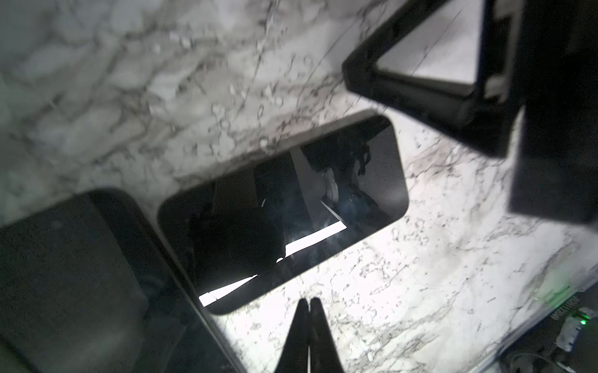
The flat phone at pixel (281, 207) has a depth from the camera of 0.13 metres.
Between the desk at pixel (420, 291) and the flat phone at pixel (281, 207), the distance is 0.14 metres.
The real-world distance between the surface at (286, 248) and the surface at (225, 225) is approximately 0.04 metres.
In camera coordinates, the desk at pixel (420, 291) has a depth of 0.17 metres.
